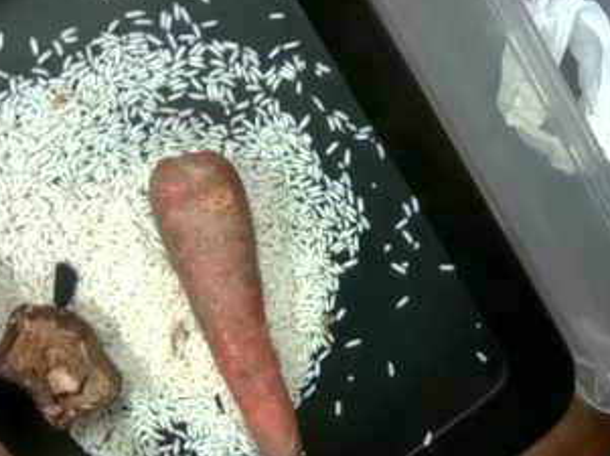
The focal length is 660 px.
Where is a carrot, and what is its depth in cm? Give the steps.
Position in the image: (197, 189)
Endpoints: (188, 154), (251, 437)
Apparent span = sqrt((251 - 188)^2 + (437 - 154)^2) = 290 px
Actual span: about 10.9 cm
Distance = focal length * actual span / apparent span = 660 * 10.9 / 290 = 24.8 cm
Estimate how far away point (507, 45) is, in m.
0.194
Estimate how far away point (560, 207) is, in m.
0.230
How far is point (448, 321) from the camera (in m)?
0.292
